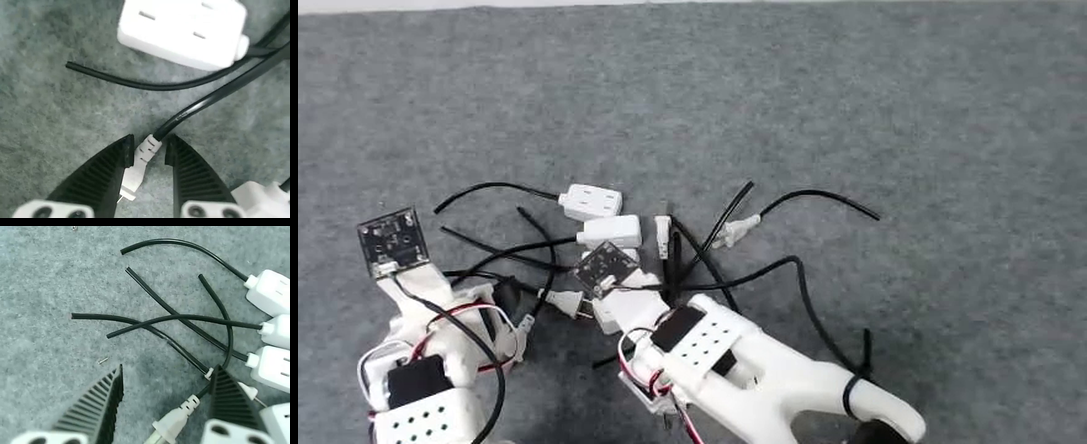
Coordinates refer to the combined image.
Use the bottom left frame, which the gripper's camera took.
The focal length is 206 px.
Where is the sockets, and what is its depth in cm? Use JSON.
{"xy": [272, 292], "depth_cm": 15.3}
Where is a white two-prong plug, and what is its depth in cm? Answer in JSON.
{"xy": [174, 423], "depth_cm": 12.3}
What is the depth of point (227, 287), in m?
0.166
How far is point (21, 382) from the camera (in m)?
0.140
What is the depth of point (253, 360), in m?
0.149
